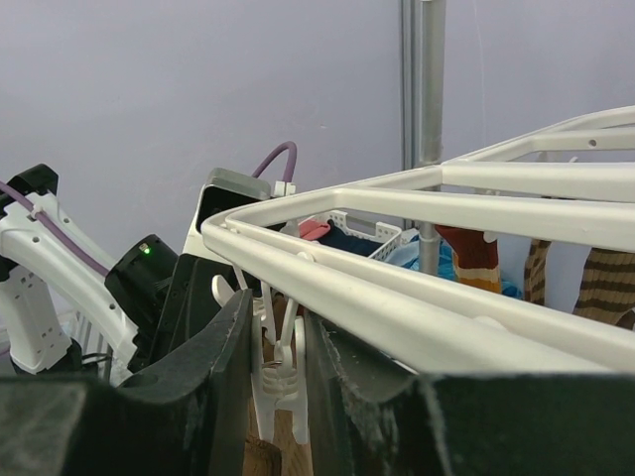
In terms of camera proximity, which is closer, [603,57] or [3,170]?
[603,57]

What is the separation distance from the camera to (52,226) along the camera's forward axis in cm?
38.2

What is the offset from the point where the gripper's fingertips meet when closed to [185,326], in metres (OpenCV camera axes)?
(-0.062, 0.031, 0.091)

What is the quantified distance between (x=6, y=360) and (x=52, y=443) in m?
0.98

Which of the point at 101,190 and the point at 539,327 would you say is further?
the point at 101,190

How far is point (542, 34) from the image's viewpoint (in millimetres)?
613

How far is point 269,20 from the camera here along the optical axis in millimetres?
782

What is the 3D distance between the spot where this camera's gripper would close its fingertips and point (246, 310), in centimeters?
3.3

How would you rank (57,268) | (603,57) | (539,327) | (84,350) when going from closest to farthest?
(539,327), (57,268), (603,57), (84,350)

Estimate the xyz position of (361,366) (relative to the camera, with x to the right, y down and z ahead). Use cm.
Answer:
(0.8, 2.4, 8.1)

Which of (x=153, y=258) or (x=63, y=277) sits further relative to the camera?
(x=63, y=277)

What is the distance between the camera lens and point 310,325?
0.361 feet

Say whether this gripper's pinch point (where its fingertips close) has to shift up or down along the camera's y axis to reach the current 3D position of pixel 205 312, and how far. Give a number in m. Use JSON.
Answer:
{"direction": "down", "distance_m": 0.024}

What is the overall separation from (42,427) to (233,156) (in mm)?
879

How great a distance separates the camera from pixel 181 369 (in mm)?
76

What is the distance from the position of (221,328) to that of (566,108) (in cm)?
64.2

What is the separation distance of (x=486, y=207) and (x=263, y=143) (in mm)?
745

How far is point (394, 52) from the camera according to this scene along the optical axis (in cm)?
88.9

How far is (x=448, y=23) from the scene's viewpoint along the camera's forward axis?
0.78 meters

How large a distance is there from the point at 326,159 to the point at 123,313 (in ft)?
2.15

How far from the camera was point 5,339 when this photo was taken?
83.3cm

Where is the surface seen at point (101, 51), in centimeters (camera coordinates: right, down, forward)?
(-37.4, -32.4, 71.2)

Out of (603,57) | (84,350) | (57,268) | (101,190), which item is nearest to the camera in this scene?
(57,268)

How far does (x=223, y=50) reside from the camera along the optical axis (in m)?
0.78

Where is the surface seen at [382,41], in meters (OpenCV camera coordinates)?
(0.127, -0.393, 0.871)

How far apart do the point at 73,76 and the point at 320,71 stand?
1.497 feet

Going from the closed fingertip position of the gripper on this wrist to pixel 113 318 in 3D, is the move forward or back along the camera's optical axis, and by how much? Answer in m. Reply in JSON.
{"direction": "forward", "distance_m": 0.225}
